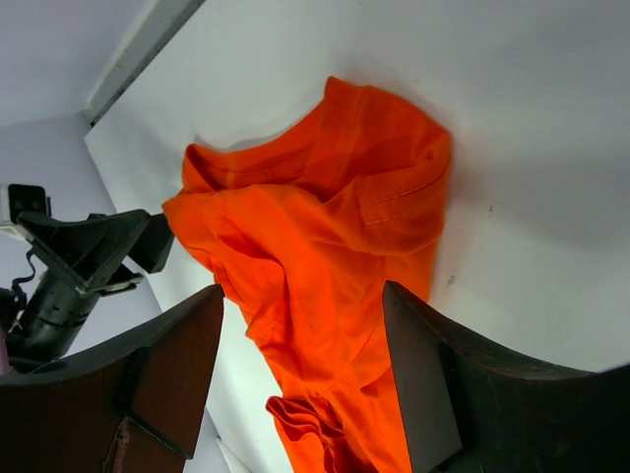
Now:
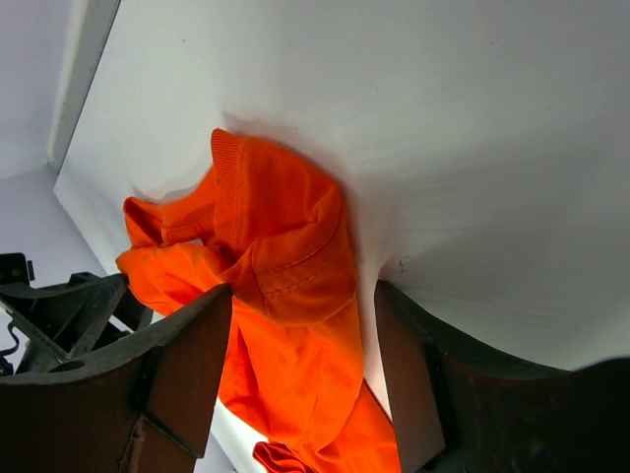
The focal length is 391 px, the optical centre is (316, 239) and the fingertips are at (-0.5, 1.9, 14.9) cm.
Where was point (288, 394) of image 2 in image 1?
[333, 338]
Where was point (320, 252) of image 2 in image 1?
[429, 186]
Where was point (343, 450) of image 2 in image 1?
[382, 389]
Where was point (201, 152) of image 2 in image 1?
[295, 101]
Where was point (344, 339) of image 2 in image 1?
[423, 274]
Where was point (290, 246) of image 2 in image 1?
[400, 180]
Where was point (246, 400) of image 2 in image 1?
[280, 347]
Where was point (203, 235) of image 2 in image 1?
[275, 181]
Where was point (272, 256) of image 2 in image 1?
[379, 188]
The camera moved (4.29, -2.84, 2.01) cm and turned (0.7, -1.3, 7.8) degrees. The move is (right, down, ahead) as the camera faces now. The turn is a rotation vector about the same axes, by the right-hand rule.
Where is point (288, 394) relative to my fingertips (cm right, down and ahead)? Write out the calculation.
Match in image 1: (333, 338)
Lens distortion: small
Without the rotation = (333, 338) rotated by (-0.7, 1.3, -7.8) degrees = (356, 339)
Disparity in x = 356 - 288 = 68 px
Pixels from centre = 356 - 316 = 40 px
Depth = (focal length · move right - pixels from centre · move ahead) / disparity = (391 · 4.29 - 40 · 2.01) / 68 = (1677.39 - 80.4) / 68 = 1596.99 / 68 = 23.5 cm
Right of the camera = (x - centre x) · depth / focal length = (288 - 316) · 23.5 / 391 = -1.7 cm
Down from the camera = (y - centre y) · depth / focal length = (394 - 239) · 23.5 / 391 = 9.3 cm
Offset = (right, down, depth) - fingertips = (-1.7, 9.3, 23.5) - (-0.5, 1.9, 14.9) = (-1.2, 7.4, 8.6) cm
Between the fingers? no
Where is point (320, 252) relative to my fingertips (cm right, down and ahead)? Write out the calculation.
Match in image 1: (429, 186)
Lens distortion: small
Without the rotation = (429, 186) rotated by (-0.7, 1.3, -7.8) degrees = (430, 175)
Disparity in x = 430 - 320 = 110 px
Pixels from centre = 430 - 316 = 114 px
Depth = (focal length · move right - pixels from centre · move ahead) / disparity = (391 · 4.29 - 114 · 2.01) / 110 = (1677.39 - 229.14) / 110 = 1448.25 / 110 = 13.2 cm
Right of the camera = (x - centre x) · depth / focal length = (320 - 316) · 13.2 / 391 = 0.1 cm
Down from the camera = (y - centre y) · depth / focal length = (252 - 239) · 13.2 / 391 = 0.4 cm
Offset = (right, down, depth) - fingertips = (0.1, 0.4, 13.2) - (-0.5, 1.9, 14.9) = (0.6, -1.5, -1.7) cm
Between the fingers? no
